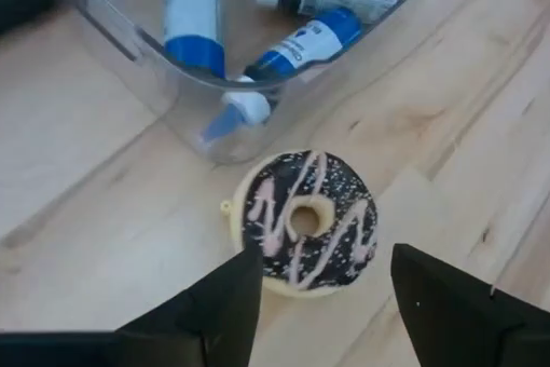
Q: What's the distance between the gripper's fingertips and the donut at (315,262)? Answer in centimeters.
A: 7.2
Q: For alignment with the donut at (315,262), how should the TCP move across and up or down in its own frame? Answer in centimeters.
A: 0.3 to the left, 3.7 down
